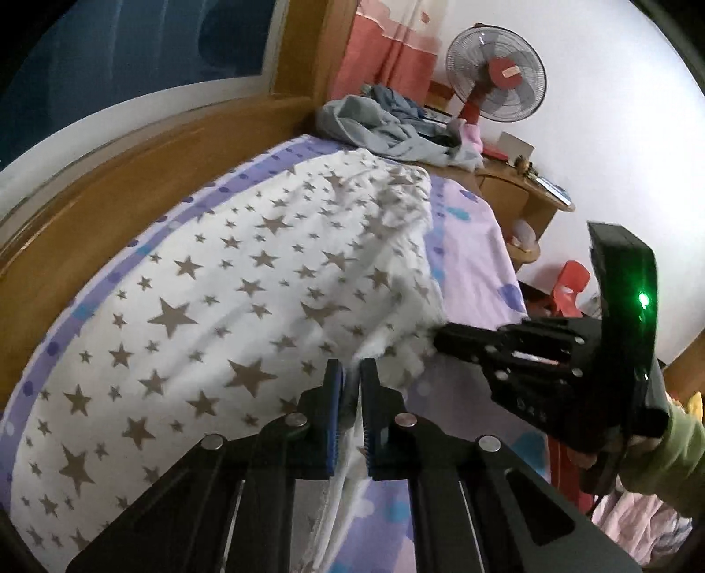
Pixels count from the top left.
In this photo, of the spot at pixel (362,234) and the spot at pixel (465,106), the more distant one is the spot at pixel (465,106).
In this photo, of the spot at pixel (300,331) and the spot at pixel (195,434), the more distant one is the spot at pixel (300,331).
In this photo, of the spot at pixel (331,87) and the spot at pixel (395,276), the more distant one is the spot at pixel (331,87).
The straight-line distance between the spot at pixel (465,106) and the spot at pixel (195,434) is 53.0in.
The spot at pixel (300,331) and the spot at pixel (140,344) sit about 4.4in from each other.
The distance between the lens and the spot at pixel (140,344) is 5.3in.
